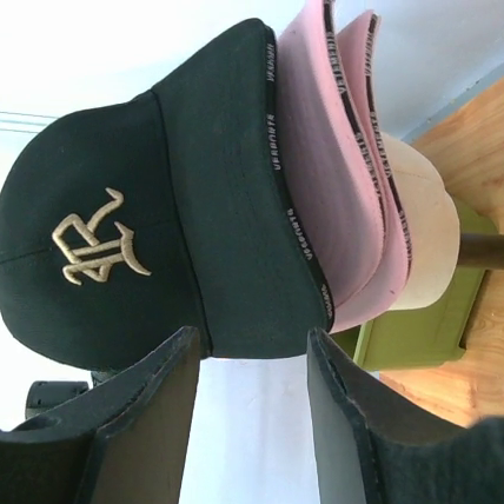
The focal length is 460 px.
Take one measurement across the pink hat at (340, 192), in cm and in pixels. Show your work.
Actual size ≈ 13.2 cm
Opposite edges: (289, 25), (378, 315)
Size in pixels = sqrt((378 - 289)^2 + (315 - 25)^2) = 303 px
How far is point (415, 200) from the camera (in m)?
0.261
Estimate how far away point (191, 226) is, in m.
0.211
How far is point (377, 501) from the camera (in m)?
0.059
